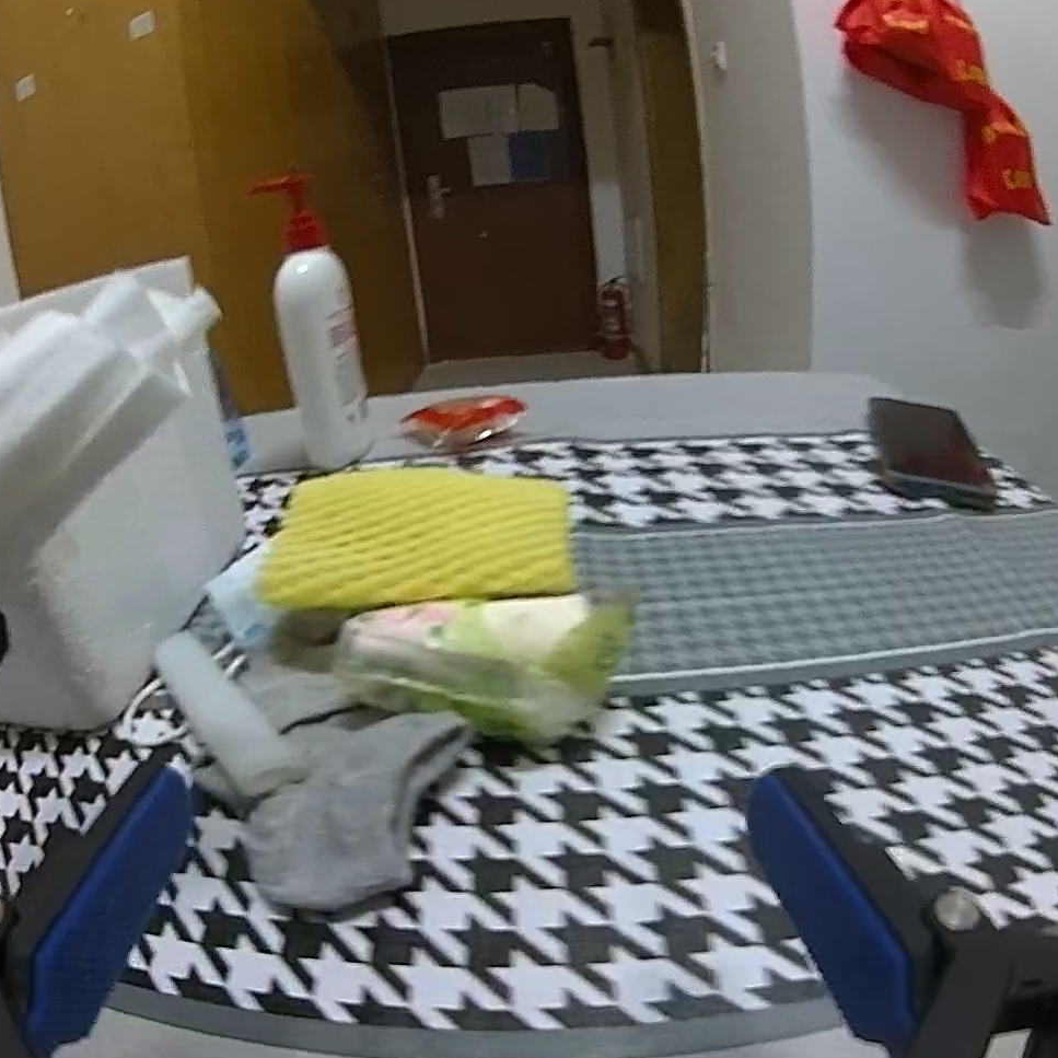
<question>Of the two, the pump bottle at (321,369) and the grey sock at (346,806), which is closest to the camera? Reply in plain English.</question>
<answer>Of the pump bottle at (321,369) and the grey sock at (346,806), the camera is closer to the grey sock.</answer>
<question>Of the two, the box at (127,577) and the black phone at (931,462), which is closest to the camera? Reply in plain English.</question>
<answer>Of the box at (127,577) and the black phone at (931,462), the camera is closer to the box.</answer>
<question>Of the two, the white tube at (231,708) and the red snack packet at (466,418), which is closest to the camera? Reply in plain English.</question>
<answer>Of the white tube at (231,708) and the red snack packet at (466,418), the camera is closer to the white tube.</answer>
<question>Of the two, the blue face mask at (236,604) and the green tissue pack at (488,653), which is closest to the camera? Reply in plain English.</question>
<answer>Of the blue face mask at (236,604) and the green tissue pack at (488,653), the camera is closer to the green tissue pack.</answer>
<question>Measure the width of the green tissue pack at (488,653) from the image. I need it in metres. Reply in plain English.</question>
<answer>A gripper closing on the green tissue pack at (488,653) needs an opening of about 0.041 m.</answer>
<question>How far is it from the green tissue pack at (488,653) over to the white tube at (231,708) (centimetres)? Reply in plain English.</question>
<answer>From the green tissue pack at (488,653) to the white tube at (231,708) it is 9.1 cm.</answer>
